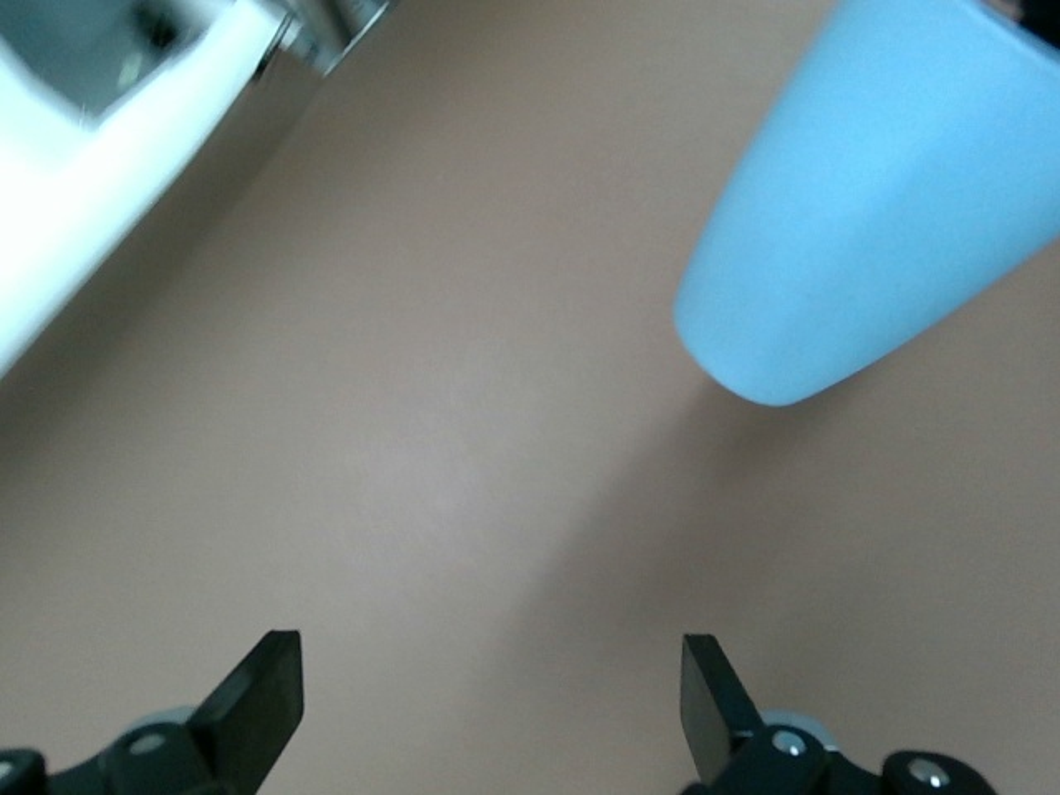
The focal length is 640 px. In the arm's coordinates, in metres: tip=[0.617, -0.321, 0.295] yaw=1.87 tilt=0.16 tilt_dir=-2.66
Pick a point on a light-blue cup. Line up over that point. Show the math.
Light-blue cup: at (896, 183)
Spot straight below the gripper: (534, 523)
Gap right in the image ≈ 0.108 m
Gap up in the image ≈ 0.119 m
Image right, in the arm's axes = (cos(yaw), sin(yaw)) = (cos(1.87), sin(1.87)) = (-0.295, 0.956)
Image up, in the arm's axes = (-sin(yaw), cos(yaw)) = (-0.956, -0.295)
Move = gap right × image right + gap up × image up = 0.108 × (-0.295, 0.956) + 0.119 × (-0.956, -0.295) = (-0.146, 0.068) m
Target = tip + move = (0.617, -0.321) + (-0.146, 0.068) = (0.471, -0.253) m
Distance to move = √((-0.146)² + 0.068²) = 0.161 m
Lined up before the move (within 0.02 m)? 0.161 ≥ 0.02, so no
